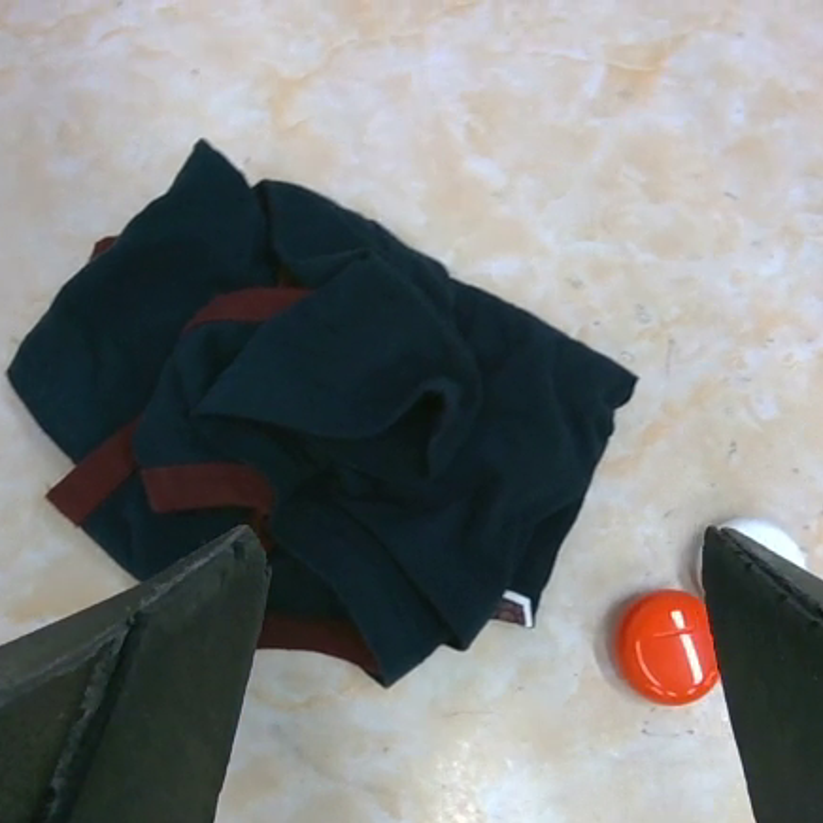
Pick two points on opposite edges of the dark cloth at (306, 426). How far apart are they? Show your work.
True span ≈ 23.1 cm
Edge pixels: (57, 296), (556, 556)
Span in pixels = sqrt((556 - 57)^2 + (556 - 296)^2) = 563 px
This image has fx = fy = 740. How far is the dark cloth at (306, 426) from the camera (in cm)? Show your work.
Depth = focal length * true span / span in pixels = 740 * 23.1 / 563 = 30.4 cm
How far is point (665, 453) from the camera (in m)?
0.358
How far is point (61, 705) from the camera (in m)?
0.079
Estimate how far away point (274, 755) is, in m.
0.306
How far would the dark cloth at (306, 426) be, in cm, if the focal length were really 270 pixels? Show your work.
Depth = focal length * true span / span in pixels = 270 * 23.1 / 563 = 11.1 cm
